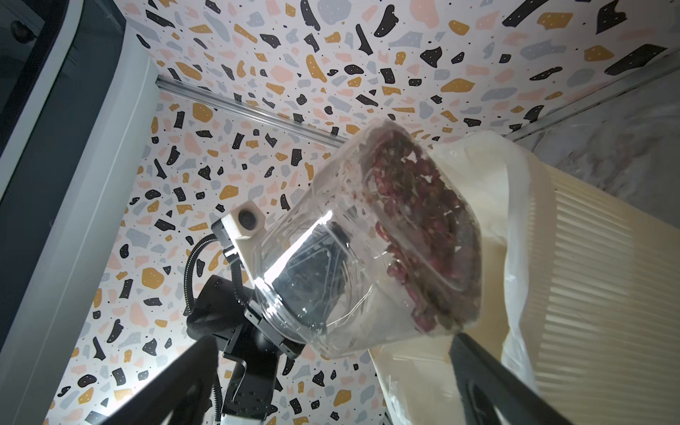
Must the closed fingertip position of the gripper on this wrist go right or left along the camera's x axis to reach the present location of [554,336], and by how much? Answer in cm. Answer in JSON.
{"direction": "right", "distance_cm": 13.3}

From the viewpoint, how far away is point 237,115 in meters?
0.784

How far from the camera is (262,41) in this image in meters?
0.521

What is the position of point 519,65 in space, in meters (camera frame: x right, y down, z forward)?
(0.326, -0.240, 0.420)

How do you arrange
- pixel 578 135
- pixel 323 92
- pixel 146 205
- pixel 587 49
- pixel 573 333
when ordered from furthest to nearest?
1. pixel 146 205
2. pixel 323 92
3. pixel 578 135
4. pixel 587 49
5. pixel 573 333

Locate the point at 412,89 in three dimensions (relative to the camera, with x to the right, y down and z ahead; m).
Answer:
(0.175, -0.257, 0.539)

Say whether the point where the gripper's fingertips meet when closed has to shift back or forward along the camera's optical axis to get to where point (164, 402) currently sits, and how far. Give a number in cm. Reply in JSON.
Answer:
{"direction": "back", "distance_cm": 2.9}

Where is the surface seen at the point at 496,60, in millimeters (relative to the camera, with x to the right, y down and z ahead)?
(287, -250, 422)

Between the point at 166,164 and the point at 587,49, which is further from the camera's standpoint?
the point at 166,164

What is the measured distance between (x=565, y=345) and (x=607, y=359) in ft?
0.139

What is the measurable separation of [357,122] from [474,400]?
701 millimetres

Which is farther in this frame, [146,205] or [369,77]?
[146,205]

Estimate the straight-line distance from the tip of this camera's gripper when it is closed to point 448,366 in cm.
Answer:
22.5

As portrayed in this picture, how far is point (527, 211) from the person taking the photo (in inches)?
5.72

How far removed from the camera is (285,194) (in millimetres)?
800

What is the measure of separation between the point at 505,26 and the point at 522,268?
16.08 inches

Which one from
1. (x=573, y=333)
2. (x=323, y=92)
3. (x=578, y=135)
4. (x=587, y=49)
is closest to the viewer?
(x=573, y=333)

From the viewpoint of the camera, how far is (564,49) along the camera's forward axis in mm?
376

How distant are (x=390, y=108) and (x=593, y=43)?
0.360 m

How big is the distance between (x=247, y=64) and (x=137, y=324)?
74.5 centimetres

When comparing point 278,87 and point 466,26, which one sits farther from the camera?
point 278,87

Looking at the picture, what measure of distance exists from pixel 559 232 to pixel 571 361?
0.251 feet

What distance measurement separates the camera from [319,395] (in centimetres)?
74.6

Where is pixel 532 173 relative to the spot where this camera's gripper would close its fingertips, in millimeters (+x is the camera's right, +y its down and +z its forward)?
(127, -74, 59)

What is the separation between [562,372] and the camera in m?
0.149

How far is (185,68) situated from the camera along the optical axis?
669mm

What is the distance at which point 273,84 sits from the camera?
643 millimetres
